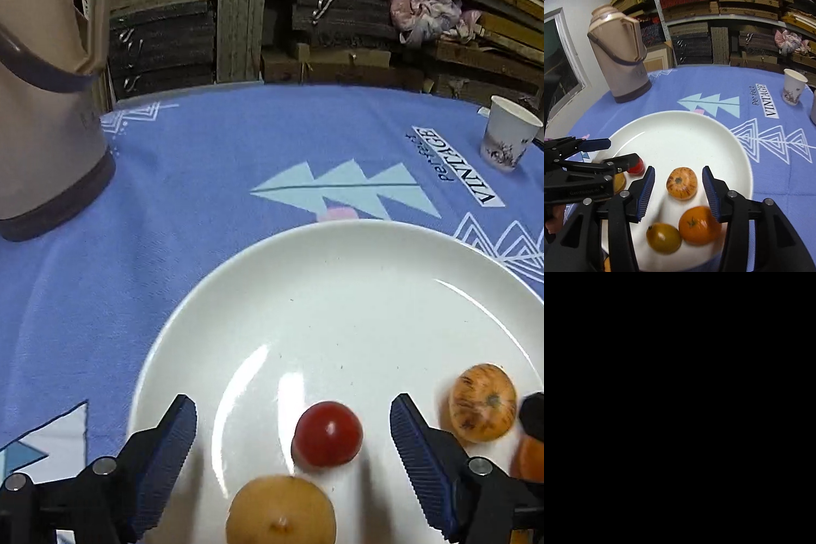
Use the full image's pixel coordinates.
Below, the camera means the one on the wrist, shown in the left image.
* **further back: the blue-clothed bench at (x=195, y=171) or the red tomato at (x=327, y=433):** The blue-clothed bench.
* **further back: pixel (x=318, y=288) or pixel (x=225, y=509):** Pixel (x=318, y=288).
* **further back: the white plate at (x=347, y=280) or the table at (x=195, y=214):** The table.
* **further back: pixel (x=454, y=193) or the striped fruit at (x=482, y=402):** Pixel (x=454, y=193).
* **further back: the paper cup at (x=508, y=132) or pixel (x=149, y=48):** Pixel (x=149, y=48).
* **further back: pixel (x=81, y=355) or pixel (x=344, y=520):** Pixel (x=81, y=355).
